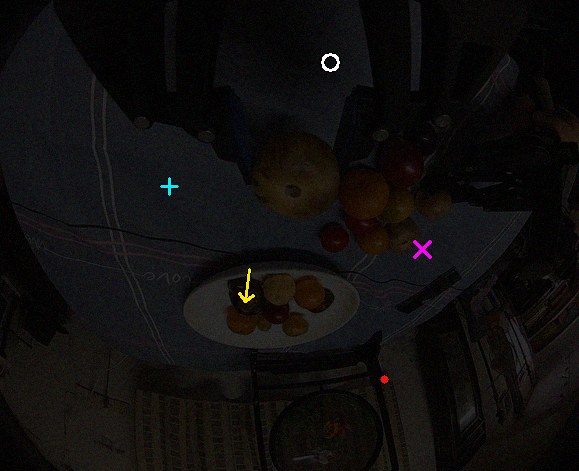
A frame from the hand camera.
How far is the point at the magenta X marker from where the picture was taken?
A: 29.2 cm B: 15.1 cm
A
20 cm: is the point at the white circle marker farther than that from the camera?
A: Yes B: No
B
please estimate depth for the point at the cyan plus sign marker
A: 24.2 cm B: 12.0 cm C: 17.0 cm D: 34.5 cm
C
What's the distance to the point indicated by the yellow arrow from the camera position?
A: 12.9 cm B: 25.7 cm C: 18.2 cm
B
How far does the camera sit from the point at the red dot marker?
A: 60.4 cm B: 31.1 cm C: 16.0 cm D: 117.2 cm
D
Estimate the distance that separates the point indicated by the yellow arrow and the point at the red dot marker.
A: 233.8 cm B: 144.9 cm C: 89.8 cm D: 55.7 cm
B
